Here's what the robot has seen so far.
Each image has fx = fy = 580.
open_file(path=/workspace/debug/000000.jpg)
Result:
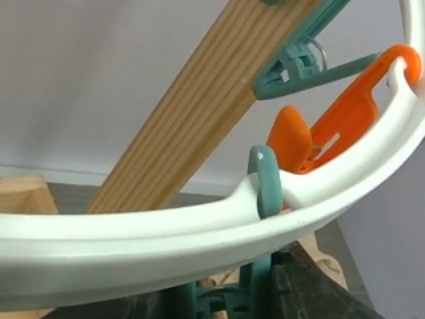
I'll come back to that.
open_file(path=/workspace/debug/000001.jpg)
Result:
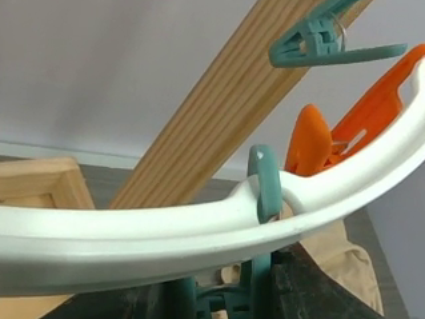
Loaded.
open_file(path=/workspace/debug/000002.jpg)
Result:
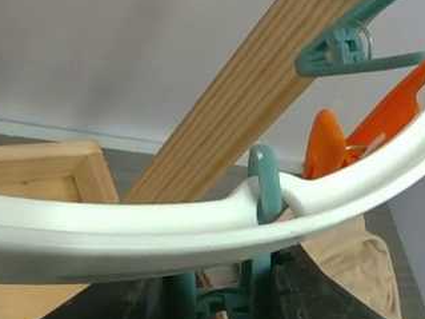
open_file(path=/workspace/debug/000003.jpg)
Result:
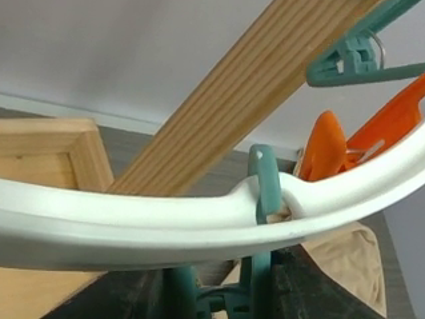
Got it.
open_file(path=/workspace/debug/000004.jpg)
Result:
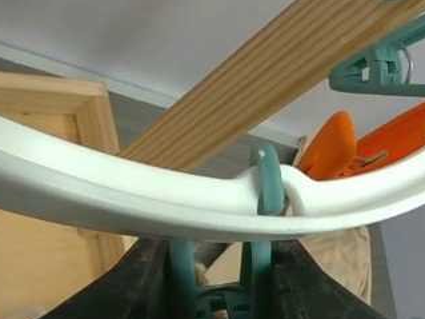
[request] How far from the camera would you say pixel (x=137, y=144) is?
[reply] ~18.1 inches.
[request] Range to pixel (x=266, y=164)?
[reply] ~4.3 inches.
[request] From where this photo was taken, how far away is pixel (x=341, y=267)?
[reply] ~26.3 inches.
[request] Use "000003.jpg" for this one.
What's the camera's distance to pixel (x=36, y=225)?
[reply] ~3.2 inches.
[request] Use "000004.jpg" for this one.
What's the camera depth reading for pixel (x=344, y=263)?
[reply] ~26.4 inches.
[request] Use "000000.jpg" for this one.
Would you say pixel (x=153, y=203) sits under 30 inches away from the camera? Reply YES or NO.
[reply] YES.
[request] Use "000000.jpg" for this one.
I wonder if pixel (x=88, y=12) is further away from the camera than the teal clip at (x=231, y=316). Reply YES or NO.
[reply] YES.
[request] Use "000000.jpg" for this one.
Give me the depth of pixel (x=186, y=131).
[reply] ~13.7 inches.
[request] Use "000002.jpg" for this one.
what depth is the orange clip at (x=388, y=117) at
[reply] ~5.7 inches.
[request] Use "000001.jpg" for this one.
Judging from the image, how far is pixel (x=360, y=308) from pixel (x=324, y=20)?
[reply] ~6.0 inches.
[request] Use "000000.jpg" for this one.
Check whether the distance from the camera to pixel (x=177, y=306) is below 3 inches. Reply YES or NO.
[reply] NO.
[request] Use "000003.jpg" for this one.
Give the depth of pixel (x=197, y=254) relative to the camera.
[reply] ~3.9 inches.
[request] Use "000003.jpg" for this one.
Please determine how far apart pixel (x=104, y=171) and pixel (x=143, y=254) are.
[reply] ~18.4 inches.
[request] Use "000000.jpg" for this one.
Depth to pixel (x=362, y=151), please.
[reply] ~4.9 inches.
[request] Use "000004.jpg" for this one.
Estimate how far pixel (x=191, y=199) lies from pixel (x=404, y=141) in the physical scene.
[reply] ~2.8 inches.
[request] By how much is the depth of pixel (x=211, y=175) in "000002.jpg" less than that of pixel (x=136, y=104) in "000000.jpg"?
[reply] 9.3 inches.
